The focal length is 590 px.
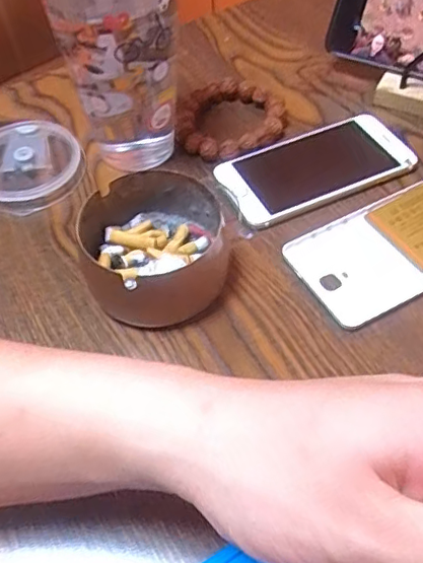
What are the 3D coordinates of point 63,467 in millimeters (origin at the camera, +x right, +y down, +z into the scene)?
(-56, 70, 219)

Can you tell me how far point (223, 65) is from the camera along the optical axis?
0.525m

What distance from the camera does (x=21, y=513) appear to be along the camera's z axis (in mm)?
283

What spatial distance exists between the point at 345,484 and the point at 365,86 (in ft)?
1.281

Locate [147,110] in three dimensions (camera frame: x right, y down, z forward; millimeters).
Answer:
(-42, -113, 384)

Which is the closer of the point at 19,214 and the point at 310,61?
the point at 19,214

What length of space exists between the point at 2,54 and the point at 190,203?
93.8 cm

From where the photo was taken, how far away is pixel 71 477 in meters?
0.222

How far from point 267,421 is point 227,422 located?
0.014m

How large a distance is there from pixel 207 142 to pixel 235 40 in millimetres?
164

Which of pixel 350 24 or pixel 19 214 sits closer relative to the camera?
pixel 19 214

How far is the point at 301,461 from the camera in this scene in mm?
176

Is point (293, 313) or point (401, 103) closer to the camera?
point (293, 313)

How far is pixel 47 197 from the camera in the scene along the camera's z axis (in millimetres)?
411

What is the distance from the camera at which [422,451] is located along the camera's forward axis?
0.571 feet

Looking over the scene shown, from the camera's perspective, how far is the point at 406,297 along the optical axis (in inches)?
13.90

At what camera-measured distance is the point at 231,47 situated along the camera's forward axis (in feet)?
1.740

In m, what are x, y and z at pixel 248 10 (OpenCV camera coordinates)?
(0.035, -0.261, 0.564)

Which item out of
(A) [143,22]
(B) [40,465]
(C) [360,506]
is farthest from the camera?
(A) [143,22]

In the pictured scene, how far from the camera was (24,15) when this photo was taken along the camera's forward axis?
1.041m

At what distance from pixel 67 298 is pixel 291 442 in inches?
8.63

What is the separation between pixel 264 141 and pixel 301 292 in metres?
0.132

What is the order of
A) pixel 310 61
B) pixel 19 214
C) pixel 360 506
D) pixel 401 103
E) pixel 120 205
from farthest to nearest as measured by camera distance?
pixel 310 61 > pixel 401 103 > pixel 19 214 > pixel 120 205 > pixel 360 506
